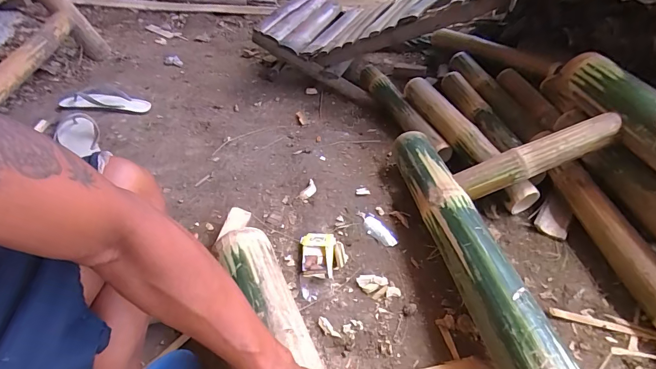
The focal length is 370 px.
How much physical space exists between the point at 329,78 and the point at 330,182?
0.486 meters

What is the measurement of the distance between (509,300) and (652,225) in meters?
0.384

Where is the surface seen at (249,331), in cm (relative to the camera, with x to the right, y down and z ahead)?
(-8.1, 15.3, 38.1)

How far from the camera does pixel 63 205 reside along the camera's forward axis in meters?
0.254

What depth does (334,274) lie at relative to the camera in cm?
74.4

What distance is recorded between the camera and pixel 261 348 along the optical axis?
1.273 ft

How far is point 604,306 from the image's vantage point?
0.678 metres

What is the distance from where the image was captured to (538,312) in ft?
1.792

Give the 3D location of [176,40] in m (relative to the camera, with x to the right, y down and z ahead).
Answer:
(-0.655, -0.622, 1.592)

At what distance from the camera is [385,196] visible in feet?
2.901

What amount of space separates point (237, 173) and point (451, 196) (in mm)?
531

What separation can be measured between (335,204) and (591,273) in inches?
21.18

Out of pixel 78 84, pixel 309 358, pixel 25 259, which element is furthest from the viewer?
pixel 78 84

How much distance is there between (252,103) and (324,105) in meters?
0.242

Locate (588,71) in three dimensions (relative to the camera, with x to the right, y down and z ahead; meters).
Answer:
(0.626, -0.271, 0.882)

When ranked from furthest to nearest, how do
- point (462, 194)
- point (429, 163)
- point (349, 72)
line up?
point (349, 72) > point (429, 163) > point (462, 194)

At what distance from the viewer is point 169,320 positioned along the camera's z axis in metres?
0.350

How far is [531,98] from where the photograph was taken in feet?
3.518

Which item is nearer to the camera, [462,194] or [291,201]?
[462,194]

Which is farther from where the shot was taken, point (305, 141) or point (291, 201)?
point (305, 141)

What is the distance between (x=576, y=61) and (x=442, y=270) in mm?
628

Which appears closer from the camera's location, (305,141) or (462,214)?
(462,214)

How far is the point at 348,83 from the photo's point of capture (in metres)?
1.234
